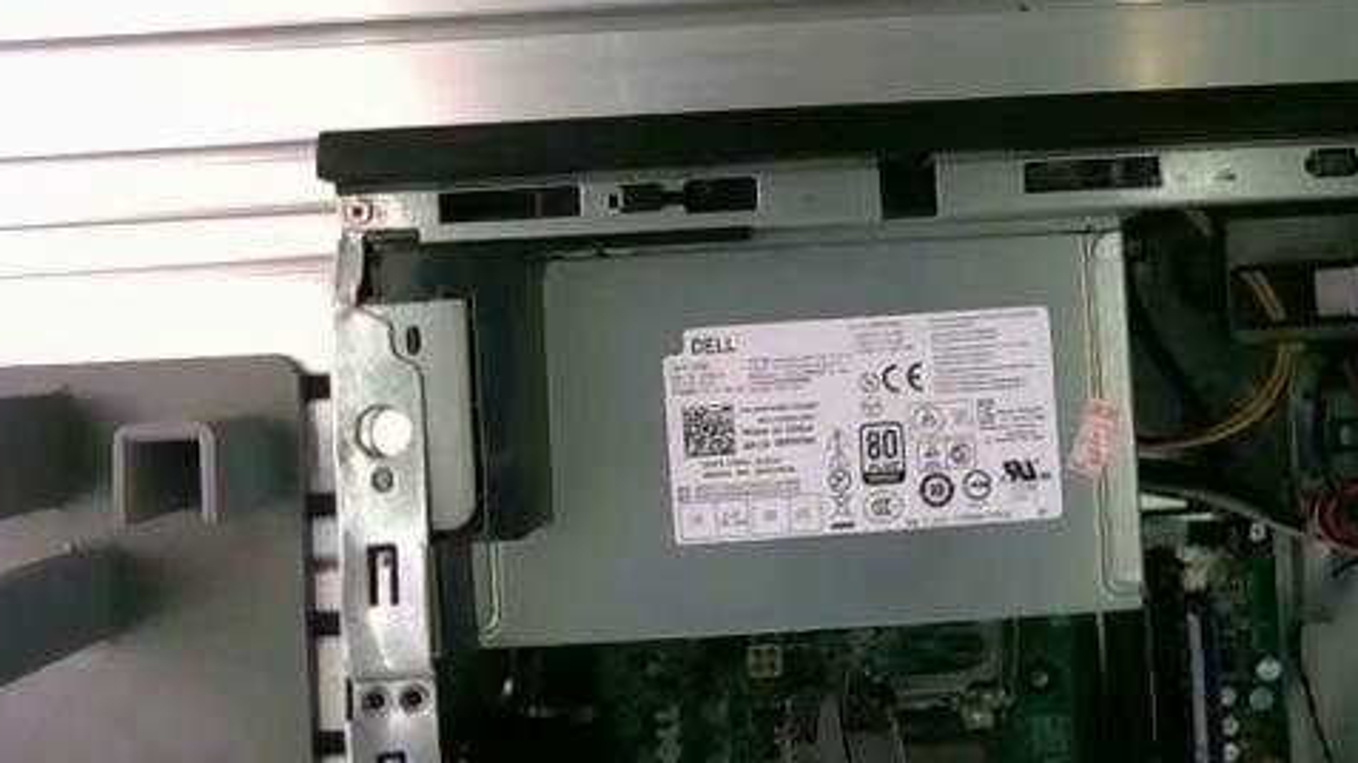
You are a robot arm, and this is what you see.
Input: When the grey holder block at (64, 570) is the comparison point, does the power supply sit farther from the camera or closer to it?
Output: closer
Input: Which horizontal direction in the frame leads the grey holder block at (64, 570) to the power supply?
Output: right
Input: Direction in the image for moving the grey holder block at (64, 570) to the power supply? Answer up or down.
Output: up
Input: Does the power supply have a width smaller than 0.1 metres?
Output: Yes.
